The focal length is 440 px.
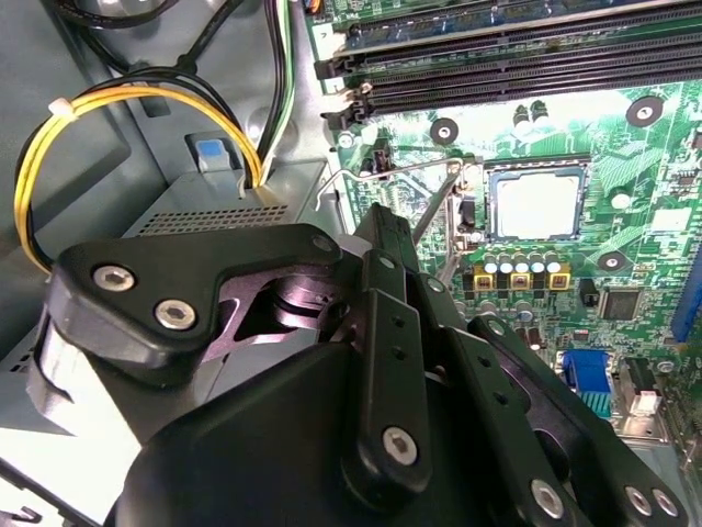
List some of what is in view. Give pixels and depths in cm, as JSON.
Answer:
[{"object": "motherboard", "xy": [614, 220], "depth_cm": 19.6}, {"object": "cpu", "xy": [536, 204], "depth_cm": 19.2}]

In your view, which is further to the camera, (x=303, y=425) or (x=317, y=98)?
(x=317, y=98)

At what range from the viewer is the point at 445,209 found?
210mm

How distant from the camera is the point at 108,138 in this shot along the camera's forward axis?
0.207m

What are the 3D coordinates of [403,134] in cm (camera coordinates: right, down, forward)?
(2.3, -5.6, 19.1)

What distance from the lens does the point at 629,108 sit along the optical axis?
0.164 metres

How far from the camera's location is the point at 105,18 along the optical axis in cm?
19.0

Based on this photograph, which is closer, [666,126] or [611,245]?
[666,126]

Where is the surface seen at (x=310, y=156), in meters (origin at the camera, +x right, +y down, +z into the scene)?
(-0.020, -0.052, 0.217)

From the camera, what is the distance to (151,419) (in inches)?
2.71

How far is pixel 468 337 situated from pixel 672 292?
0.174m

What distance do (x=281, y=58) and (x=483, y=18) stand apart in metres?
0.081

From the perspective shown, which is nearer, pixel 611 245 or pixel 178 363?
pixel 178 363

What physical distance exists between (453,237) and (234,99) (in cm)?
12.6

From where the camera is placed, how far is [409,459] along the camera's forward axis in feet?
0.207

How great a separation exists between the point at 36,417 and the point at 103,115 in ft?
0.470

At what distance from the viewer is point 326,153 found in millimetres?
215

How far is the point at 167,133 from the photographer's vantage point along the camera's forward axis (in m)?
0.226
